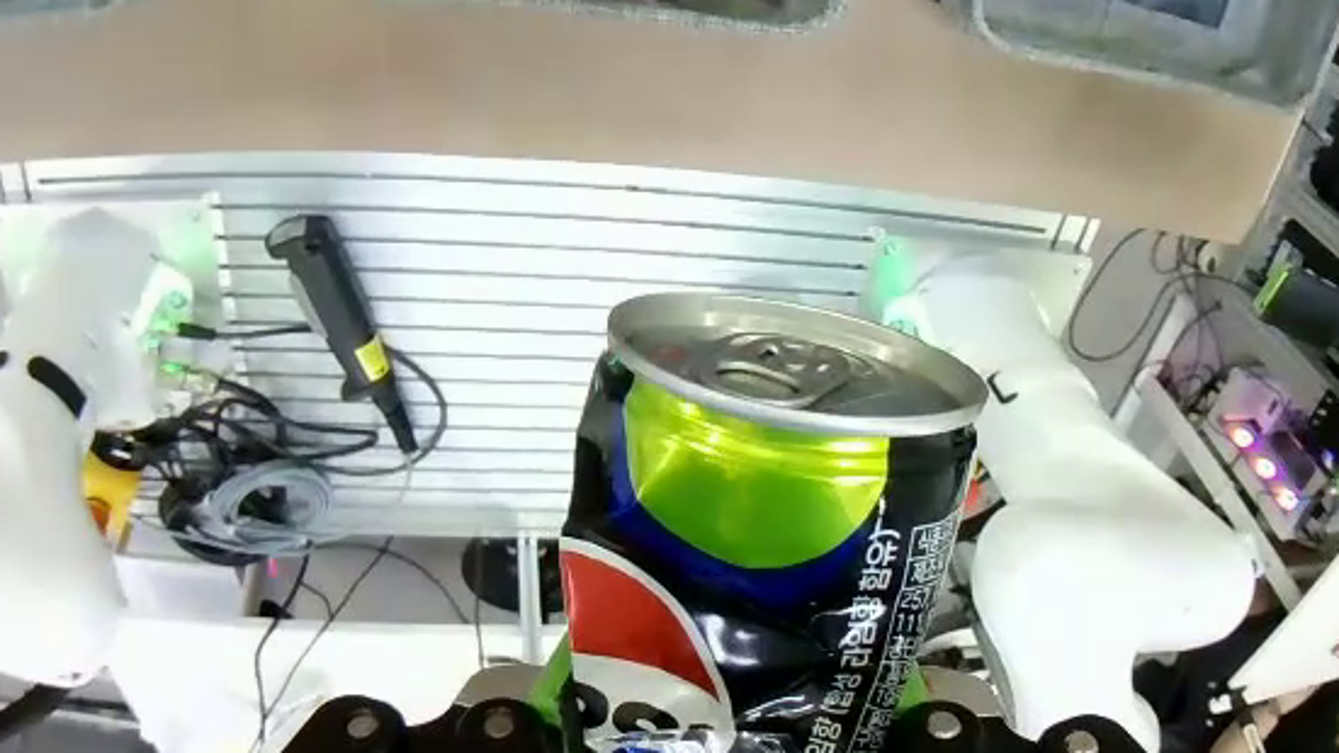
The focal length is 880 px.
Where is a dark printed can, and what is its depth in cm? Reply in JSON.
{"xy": [773, 450], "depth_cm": 10.7}
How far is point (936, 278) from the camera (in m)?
0.745
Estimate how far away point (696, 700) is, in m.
0.114
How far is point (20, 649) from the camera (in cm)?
37.4
